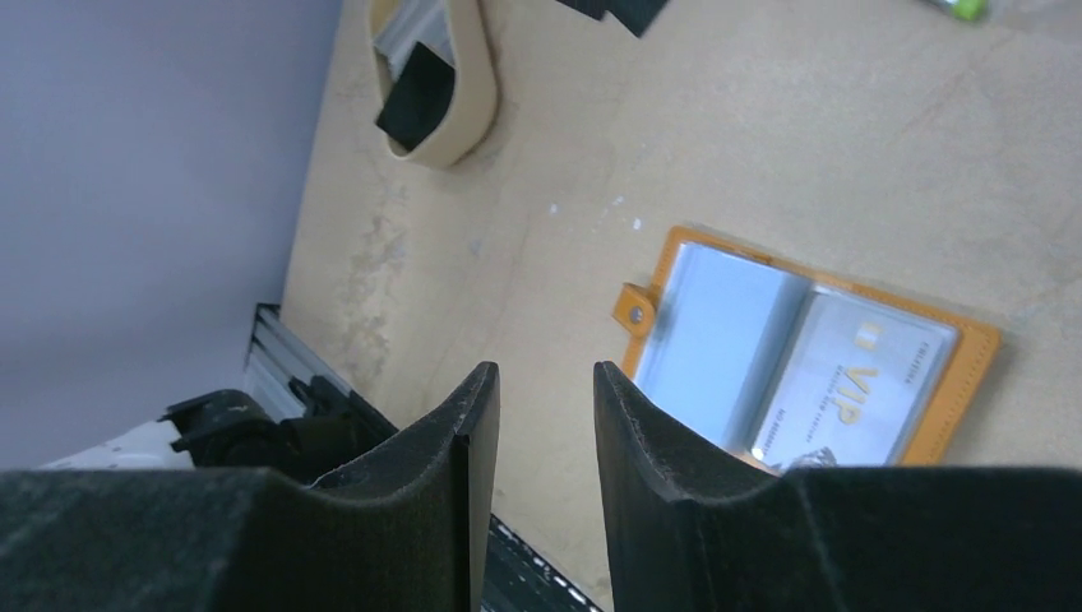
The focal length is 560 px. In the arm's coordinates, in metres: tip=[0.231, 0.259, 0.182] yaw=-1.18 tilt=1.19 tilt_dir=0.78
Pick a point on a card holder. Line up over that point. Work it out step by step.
Card holder: at (730, 417)
Spot straight below the gripper: (774, 381)
Gap right in the image ≈ -0.021 m
Gap up in the image ≈ -0.017 m
Image right, in the arm's axes = (cos(yaw), sin(yaw)) = (cos(-1.18), sin(-1.18)) = (0.381, -0.925)
Image up, in the arm's axes = (-sin(yaw), cos(yaw)) = (0.925, 0.381)
Move = gap right * image right + gap up * image up = -0.021 * (0.381, -0.925) + (-0.017) * (0.925, 0.381) = (-0.024, 0.013) m
Goal = tip + move = (0.231, 0.259) + (-0.024, 0.013) = (0.207, 0.272) m
Length of the move = sqrt((-0.024)^2 + 0.013^2) = 0.027 m
Lined up before moving (within 0.02 m)? 0.027 >= 0.02, so no
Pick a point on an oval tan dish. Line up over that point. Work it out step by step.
Oval tan dish: at (459, 130)
Spot straight below the gripper: (774, 381)
Gap right in the image ≈ -0.211 m
Gap up in the image ≈ 0.187 m
Image right, in the arm's axes = (cos(yaw), sin(yaw)) = (cos(-1.18), sin(-1.18)) = (0.381, -0.925)
Image up, in the arm's axes = (-sin(yaw), cos(yaw)) = (0.925, 0.381)
Move = gap right * image right + gap up * image up = -0.211 * (0.381, -0.925) + 0.187 * (0.925, 0.381) = (0.093, 0.266) m
Goal = tip + move = (0.231, 0.259) + (0.093, 0.266) = (0.324, 0.525) m
Length of the move = sqrt(0.093^2 + 0.266^2) = 0.282 m
Lined up before moving (within 0.02 m)? 0.282 >= 0.02, so no
